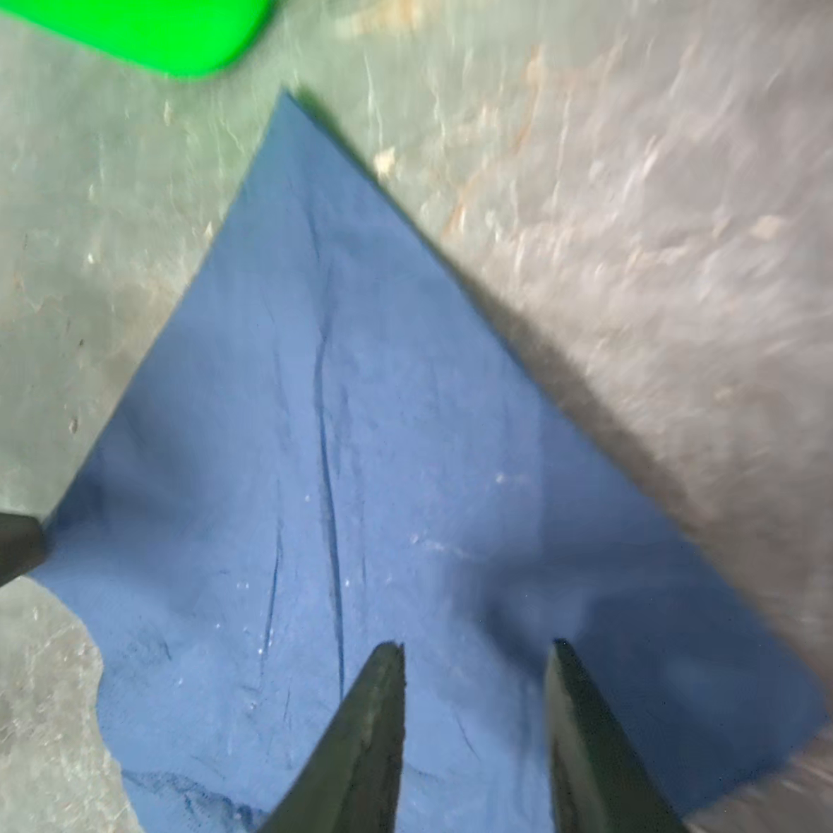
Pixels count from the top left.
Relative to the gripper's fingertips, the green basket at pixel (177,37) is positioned 8.7 centimetres to the left, 11.6 centimetres up and 11.3 centimetres forward.
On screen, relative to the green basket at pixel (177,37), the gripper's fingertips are lower.
